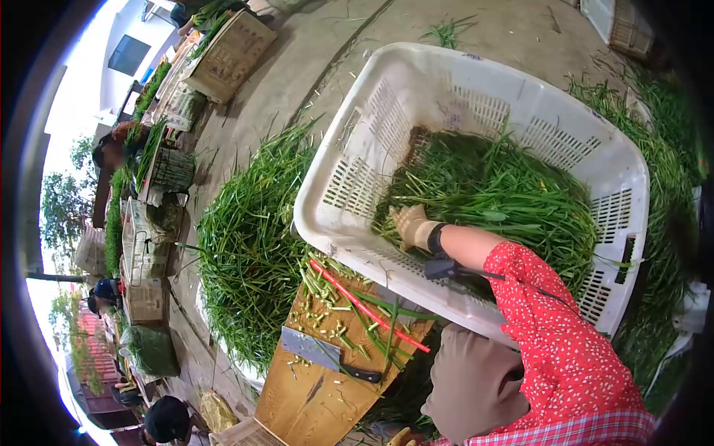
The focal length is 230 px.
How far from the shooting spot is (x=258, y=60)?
1.173 m

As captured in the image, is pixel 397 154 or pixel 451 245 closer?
pixel 451 245

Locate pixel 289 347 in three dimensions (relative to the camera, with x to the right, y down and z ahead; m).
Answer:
(-0.209, 0.304, 0.524)

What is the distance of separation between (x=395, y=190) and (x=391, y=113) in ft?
0.807

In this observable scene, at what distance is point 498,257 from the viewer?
0.285m

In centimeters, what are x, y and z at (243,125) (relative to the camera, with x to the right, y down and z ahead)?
(-73.1, -62.6, 108.4)

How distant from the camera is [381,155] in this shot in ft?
1.955

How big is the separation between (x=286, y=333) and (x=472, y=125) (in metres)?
0.770

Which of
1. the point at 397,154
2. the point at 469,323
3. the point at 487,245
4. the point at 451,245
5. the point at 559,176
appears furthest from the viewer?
the point at 397,154

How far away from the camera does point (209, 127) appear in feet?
4.083

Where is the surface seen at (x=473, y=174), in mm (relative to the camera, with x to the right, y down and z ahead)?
(282, -154, 556)

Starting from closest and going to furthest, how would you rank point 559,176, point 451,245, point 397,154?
point 451,245, point 559,176, point 397,154

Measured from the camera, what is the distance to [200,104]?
51.30 inches

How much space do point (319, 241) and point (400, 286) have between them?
0.510 feet

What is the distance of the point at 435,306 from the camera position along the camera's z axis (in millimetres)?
315

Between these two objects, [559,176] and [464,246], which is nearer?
[464,246]

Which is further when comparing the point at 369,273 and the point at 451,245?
the point at 451,245

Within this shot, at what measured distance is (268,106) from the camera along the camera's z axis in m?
1.020

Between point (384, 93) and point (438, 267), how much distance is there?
1.343 ft

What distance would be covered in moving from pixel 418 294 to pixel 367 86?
0.408m

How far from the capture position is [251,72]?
1.181m

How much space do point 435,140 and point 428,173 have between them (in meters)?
0.123

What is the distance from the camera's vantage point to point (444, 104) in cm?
52.6
